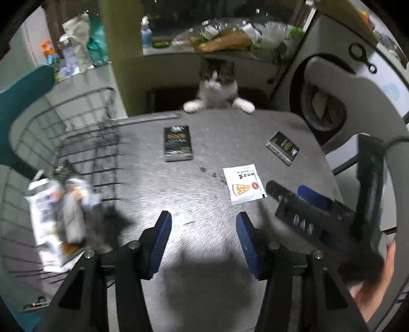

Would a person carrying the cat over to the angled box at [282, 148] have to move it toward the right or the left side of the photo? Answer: right
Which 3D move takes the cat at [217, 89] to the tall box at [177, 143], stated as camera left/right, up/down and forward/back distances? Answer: left: 3.0in; down: 6.0in; back: 3.4in
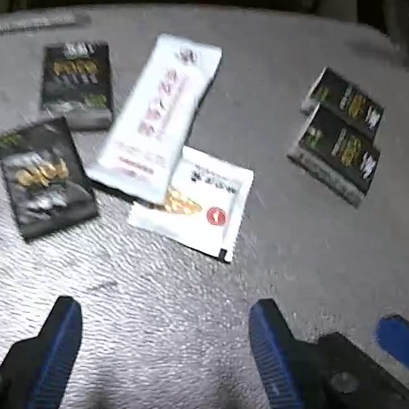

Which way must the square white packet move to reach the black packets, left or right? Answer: left
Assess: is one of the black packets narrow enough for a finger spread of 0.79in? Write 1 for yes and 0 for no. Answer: 0
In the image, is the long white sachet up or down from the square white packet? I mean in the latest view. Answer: up
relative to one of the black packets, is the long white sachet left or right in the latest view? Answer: right
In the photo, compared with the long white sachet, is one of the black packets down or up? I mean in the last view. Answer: down
